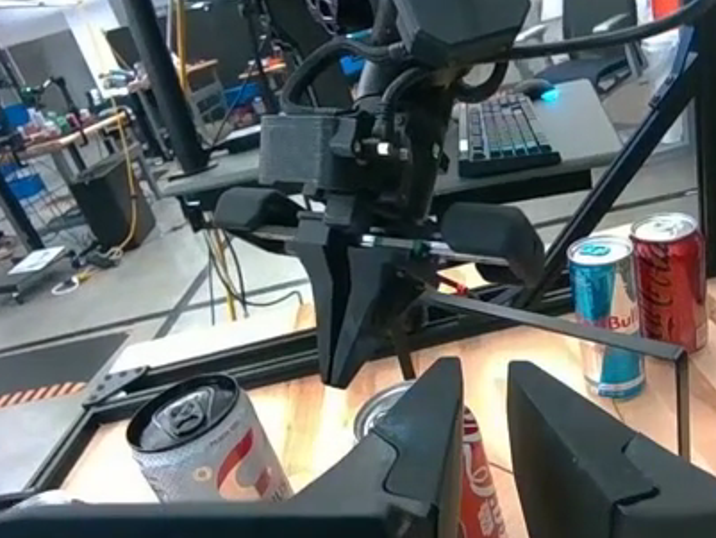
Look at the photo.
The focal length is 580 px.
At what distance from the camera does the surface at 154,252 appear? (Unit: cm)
413.7 cm
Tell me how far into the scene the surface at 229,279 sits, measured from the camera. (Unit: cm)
124.9 cm
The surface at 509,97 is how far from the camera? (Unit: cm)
122.0 cm
